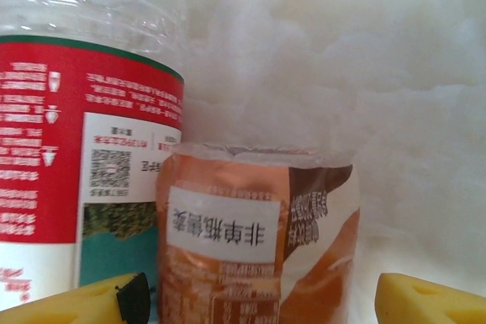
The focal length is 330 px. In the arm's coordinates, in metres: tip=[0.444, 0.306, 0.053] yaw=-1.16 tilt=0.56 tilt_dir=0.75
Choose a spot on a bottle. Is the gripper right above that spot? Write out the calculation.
Bottle: at (88, 31)
Where the gripper would land: (262, 290)
Error right in the picture ≈ -0.047 m
Error up in the picture ≈ 0.074 m
Picture right, in the arm's axes = (cos(yaw), sin(yaw)) = (cos(-1.16), sin(-1.16)) = (0.399, -0.917)
Picture up, in the arm's axes = (-sin(yaw), cos(yaw)) = (0.917, 0.399)
Move = error right × picture right + error up × picture up = -0.047 × (0.399, -0.917) + 0.074 × (0.917, 0.399) = (0.049, 0.073) m
Target = tip + move = (0.444, 0.306) + (0.049, 0.073) = (0.493, 0.379) m
Distance to move = √(0.049² + 0.073²) = 0.088 m
Lined up (within 0.02 m)? 0.088 ≥ 0.02, so no
